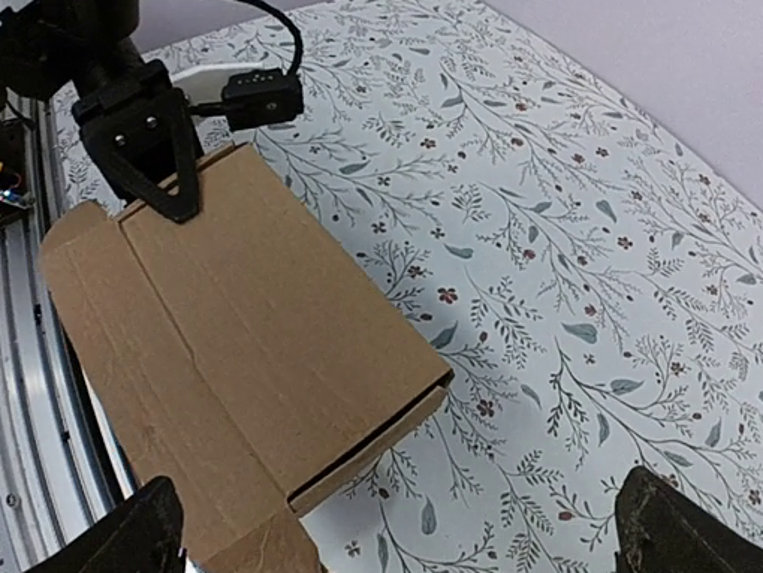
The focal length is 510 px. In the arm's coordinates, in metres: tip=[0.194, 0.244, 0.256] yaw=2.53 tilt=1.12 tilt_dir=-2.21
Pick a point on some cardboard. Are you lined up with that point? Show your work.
Cardboard: pixel (256, 371)
Spot straight below the gripper: (382, 570)
Error right in the image ≈ -0.058 m
Error up in the image ≈ 0.077 m
Image right, in the arm's axes = (cos(yaw), sin(yaw)) = (cos(2.53), sin(2.53)) = (-0.819, 0.574)
Image up, in the arm's axes = (-sin(yaw), cos(yaw)) = (-0.574, -0.819)
Move = error right × image right + error up × image up = -0.058 × (-0.819, 0.574) + 0.077 × (-0.574, -0.819) = (0.003, -0.096) m
Target = tip + move = (0.194, 0.244) + (0.003, -0.096) = (0.197, 0.148) m
Length of the move = √(0.003² + (-0.096)²) = 0.096 m
Lined up (within 0.02 m)? 0.096 ≥ 0.02, so no
